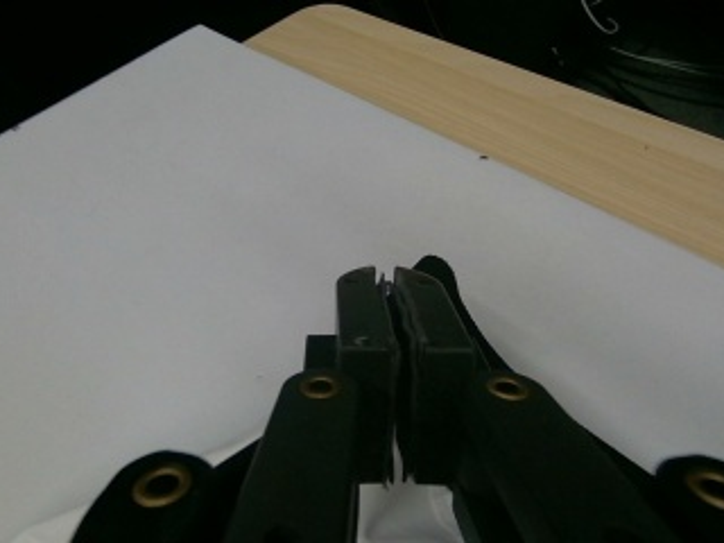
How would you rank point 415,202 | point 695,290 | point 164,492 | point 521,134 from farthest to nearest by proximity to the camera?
point 521,134 → point 415,202 → point 695,290 → point 164,492

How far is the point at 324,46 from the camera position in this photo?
1.027ft

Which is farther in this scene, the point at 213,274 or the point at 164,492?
the point at 213,274

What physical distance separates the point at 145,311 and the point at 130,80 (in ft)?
0.533

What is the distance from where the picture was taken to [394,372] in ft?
0.261

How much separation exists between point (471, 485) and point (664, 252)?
139 mm

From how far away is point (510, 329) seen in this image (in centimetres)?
15.9

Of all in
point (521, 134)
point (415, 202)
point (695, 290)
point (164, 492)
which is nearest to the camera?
point (164, 492)

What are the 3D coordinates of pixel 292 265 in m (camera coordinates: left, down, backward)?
(0.026, -0.002, -0.180)

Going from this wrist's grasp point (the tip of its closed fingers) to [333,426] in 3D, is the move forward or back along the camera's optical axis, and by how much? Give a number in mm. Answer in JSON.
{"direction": "back", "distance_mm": 48}

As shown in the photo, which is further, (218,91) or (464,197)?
(218,91)

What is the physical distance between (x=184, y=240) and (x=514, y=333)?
0.416ft

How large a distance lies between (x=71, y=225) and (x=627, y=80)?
4.899 ft

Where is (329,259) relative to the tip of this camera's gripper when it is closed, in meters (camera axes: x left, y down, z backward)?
(0.015, -0.011, -0.068)

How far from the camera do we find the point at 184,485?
5.8 centimetres

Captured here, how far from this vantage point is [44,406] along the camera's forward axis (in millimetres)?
151

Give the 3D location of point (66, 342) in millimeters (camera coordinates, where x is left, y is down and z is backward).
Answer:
(103, 25, -165)

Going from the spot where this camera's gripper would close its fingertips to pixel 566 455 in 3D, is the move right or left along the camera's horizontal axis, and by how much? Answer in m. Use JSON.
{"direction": "right", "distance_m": 0.022}

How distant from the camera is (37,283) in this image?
18.2 centimetres

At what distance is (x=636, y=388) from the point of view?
0.476 ft

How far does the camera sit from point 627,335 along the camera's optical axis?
15.6cm

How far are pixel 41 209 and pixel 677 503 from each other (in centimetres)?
23.8

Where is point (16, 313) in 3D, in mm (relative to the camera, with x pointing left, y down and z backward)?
(128, 16, -174)

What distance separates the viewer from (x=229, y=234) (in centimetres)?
19.1

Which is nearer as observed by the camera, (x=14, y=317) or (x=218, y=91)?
(x=14, y=317)

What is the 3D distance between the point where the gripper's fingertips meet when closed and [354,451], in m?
0.054

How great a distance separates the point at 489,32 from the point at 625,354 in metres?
1.135
